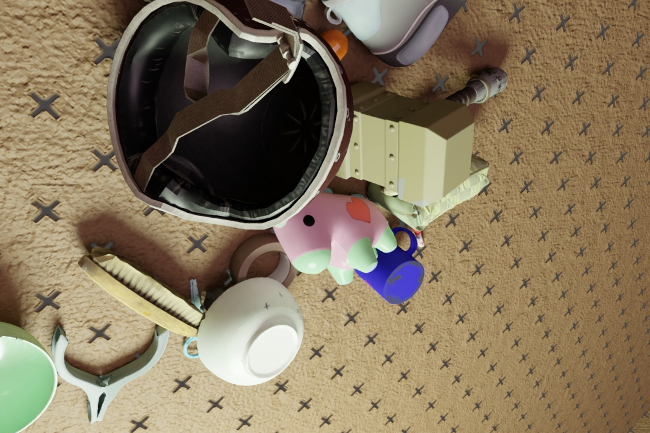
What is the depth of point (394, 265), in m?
0.843
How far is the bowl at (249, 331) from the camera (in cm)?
75.2
